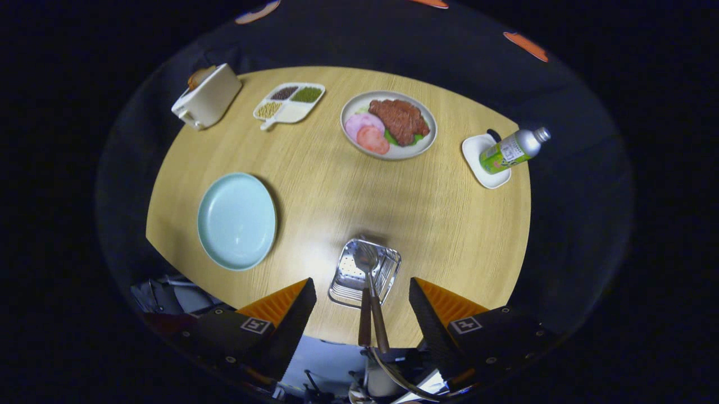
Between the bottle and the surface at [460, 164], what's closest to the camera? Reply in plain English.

Should be the bottle.

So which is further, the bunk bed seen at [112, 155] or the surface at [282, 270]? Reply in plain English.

The camera can't see the bunk bed from here.

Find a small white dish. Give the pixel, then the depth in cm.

[473, 155], 33.9 cm

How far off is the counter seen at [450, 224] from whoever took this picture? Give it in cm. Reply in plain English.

Close to 31.9 cm.

